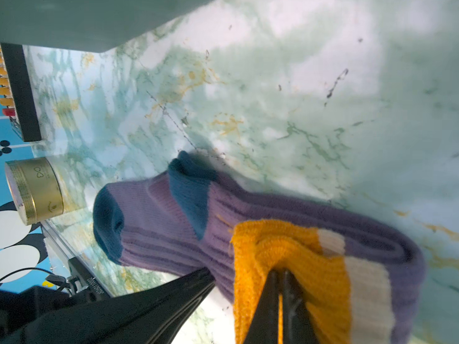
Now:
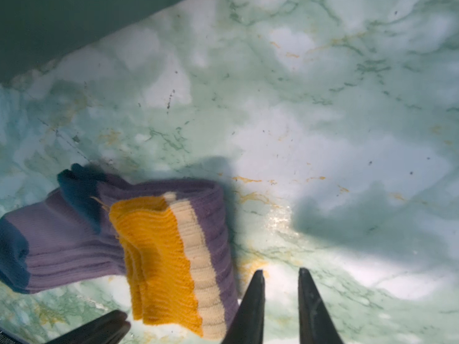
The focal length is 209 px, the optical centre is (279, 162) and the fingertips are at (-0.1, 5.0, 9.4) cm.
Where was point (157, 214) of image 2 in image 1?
[314, 257]
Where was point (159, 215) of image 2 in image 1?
[317, 260]
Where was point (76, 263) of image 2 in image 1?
[168, 257]
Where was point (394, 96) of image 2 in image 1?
out of view
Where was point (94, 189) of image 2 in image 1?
[206, 190]
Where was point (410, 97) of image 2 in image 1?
out of view
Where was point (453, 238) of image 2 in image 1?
out of view
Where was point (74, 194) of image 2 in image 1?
[183, 191]
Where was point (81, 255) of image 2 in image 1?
[175, 252]
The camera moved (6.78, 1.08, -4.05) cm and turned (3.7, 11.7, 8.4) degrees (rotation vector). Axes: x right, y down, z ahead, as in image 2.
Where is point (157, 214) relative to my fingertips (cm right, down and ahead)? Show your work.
Same point in image 1: (314, 257)
Lens distortion: small
Corrected for the turn = (314, 257) rotated by (-3.7, -11.7, -8.4) degrees = (286, 269)
Shift in x = 286 − 157 = 129 px
Pixels from centre = 286 − 279 = 7 px
Depth = (focal length × move right − pixels from centre × move ahead) ÷ shift = (209 × 6.78 − 7 × (-4.05)) ÷ 129 = (1417.02 − (-28.35)) ÷ 129 = 1445.37 ÷ 129 = 11.2 cm
Right of the camera ≈ -6.6 cm
Down from the camera ≈ 2.6 cm
Offset = (right, down, depth) − fingertips = (-6.6, 2.6, 11.2) − (-0.1, 5.0, 9.4) = (-6.5, -2.4, 1.8) cm
Between the fingers? no
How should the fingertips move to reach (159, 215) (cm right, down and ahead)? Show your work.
Same point in image 1: (317, 260)
Lens distortion: small
Corrected for the turn = (317, 260) rotated by (-3.7, -11.7, -8.4) degrees = (290, 271)
Shift in x = 290 − 159 = 131 px
Pixels from centre = 290 − 279 = 11 px
Depth = (focal length × move right − pixels from centre × move ahead) ÷ shift = (209 × 6.78 − 11 × (-4.05)) ÷ 131 = (1417.02 − (-44.55)) ÷ 131 = 1461.57 ÷ 131 = 11.2 cm
Right of the camera = (x − centre x) × depth ÷ focal length = (159 − 279) × 11.2 ÷ 209 = -6.4 cm
Down from the camera = (y − centre y) × depth ÷ focal length = (215 − 162) × 11.2 ÷ 209 = 2.8 cm
Offset = (right, down, depth) − fingertips = (-6.4, 2.8, 11.2) − (-0.1, 5.0, 9.4) = (-6.3, -2.2, 1.8) cm
Between the fingers? no
